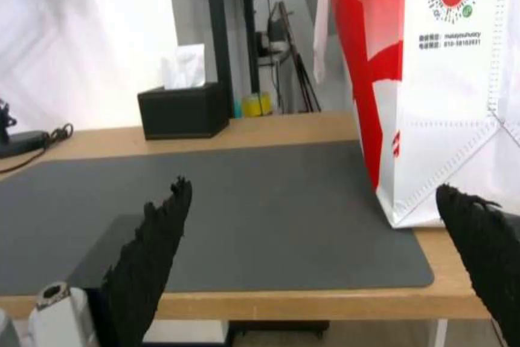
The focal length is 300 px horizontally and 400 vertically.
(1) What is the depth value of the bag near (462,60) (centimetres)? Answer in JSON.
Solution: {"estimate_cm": 30.3}
